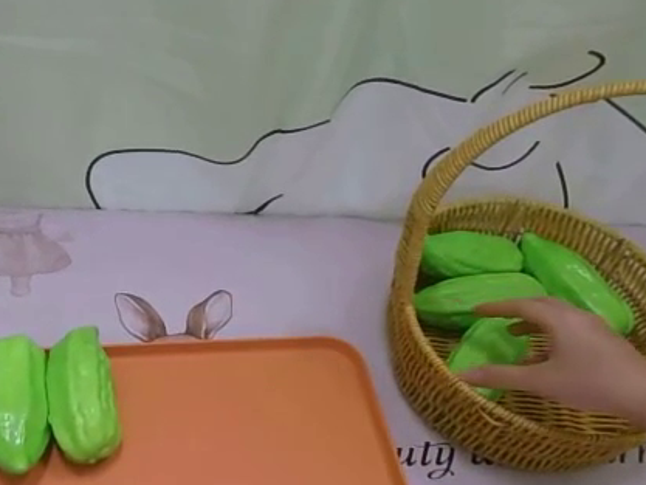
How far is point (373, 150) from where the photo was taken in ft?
2.317

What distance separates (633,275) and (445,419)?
23.4cm

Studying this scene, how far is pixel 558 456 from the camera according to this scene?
52.8 cm

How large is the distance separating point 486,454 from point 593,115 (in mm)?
367

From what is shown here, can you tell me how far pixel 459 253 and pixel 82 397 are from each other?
33.6 cm

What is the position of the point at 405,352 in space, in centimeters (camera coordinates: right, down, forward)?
(6.2, 9.3, 57.1)

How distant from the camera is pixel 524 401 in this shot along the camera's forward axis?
1.958 ft

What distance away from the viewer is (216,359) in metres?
0.578

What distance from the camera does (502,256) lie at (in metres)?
0.667

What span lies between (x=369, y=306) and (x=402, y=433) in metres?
0.144

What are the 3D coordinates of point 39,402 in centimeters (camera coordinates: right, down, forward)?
(-19.3, 12.0, 47.8)

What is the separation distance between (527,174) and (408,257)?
0.268 meters

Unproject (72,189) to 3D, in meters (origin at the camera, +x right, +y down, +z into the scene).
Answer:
(-0.233, -0.056, 0.679)

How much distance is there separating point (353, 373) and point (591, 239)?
0.261 metres

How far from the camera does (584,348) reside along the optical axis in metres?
0.469

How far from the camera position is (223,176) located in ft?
2.271

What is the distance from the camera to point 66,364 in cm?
49.6

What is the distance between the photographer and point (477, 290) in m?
0.632
